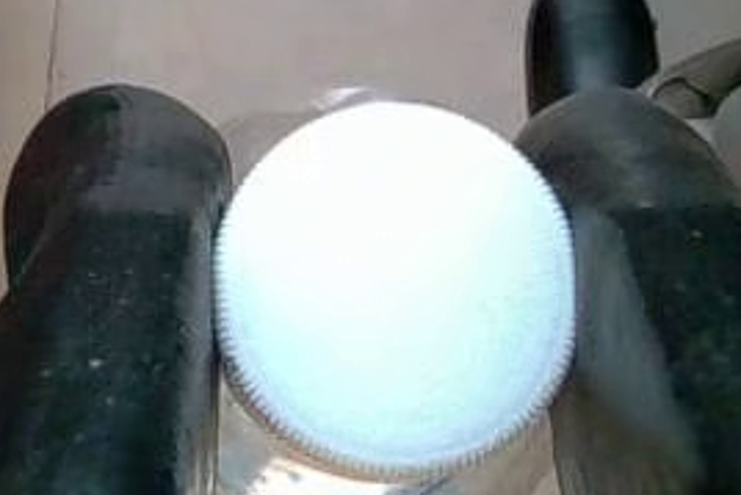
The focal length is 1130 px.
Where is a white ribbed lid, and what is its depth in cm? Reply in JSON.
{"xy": [391, 286], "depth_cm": 8.0}
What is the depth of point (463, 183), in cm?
8.4
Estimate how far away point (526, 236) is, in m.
0.082
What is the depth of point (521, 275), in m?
0.080
